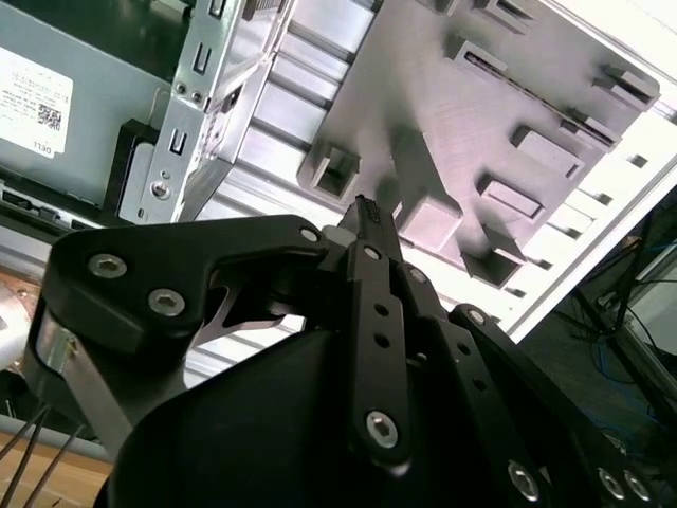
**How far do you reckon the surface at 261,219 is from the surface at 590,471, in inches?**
Roughly 3.7 inches.

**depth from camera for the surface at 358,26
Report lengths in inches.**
Roughly 12.1 inches.

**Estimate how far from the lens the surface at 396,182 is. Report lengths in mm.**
It's about 365 millimeters away.

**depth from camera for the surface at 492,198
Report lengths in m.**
About 0.354 meters.

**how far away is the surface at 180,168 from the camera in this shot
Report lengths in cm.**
It's 19.0 centimeters away.

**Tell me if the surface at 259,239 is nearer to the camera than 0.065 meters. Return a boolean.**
False

